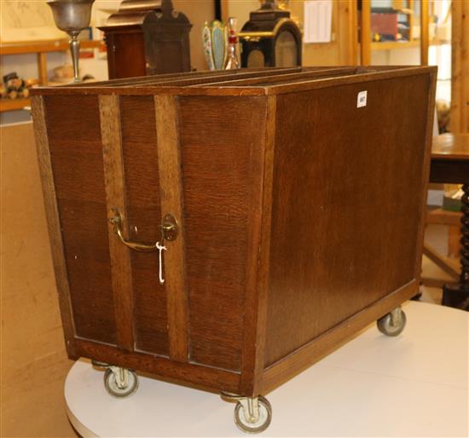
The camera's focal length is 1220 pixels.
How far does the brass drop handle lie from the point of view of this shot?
About 2.31 m
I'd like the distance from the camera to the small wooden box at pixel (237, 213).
About 2.19 m
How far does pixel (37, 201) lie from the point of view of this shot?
About 2.74 m
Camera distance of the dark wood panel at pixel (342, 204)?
About 2.41 m
